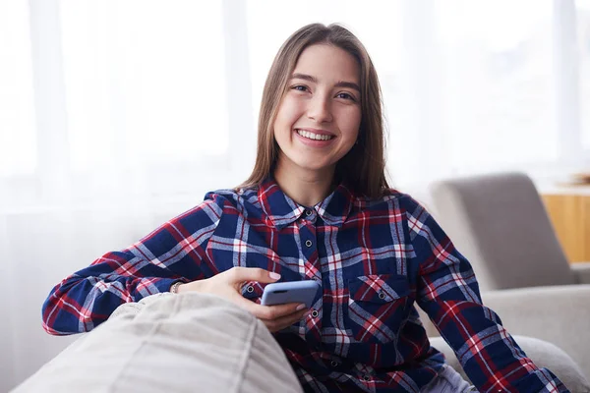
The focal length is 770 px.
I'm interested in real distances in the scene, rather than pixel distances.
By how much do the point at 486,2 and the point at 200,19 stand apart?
1.32 meters

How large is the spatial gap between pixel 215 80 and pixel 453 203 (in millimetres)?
1031

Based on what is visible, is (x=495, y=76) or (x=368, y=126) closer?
(x=368, y=126)

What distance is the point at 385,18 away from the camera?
313cm

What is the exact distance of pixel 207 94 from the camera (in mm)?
2816

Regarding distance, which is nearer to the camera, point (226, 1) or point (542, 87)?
point (226, 1)

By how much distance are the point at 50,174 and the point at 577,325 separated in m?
1.73

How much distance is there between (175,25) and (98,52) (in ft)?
0.98

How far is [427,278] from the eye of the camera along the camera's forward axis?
4.41ft

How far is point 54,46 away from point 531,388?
6.48 feet

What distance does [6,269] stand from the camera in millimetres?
2541

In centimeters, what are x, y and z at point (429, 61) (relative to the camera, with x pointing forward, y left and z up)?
(323, -56, 57)

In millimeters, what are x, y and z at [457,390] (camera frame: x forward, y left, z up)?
(1288, -272, -325)

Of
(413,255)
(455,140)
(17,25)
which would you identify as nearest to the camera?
(413,255)

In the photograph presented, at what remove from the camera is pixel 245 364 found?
579mm

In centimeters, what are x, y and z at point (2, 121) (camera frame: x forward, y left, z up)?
(254, 96, 25)

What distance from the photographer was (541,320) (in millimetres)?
1881

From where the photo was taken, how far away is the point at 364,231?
1.37 meters

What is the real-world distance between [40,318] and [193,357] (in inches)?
86.6

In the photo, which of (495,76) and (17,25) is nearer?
(17,25)

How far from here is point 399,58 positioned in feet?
10.5

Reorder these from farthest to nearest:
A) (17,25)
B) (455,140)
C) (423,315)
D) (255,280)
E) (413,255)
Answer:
(455,140)
(17,25)
(423,315)
(413,255)
(255,280)

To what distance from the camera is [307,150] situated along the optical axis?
1.37m
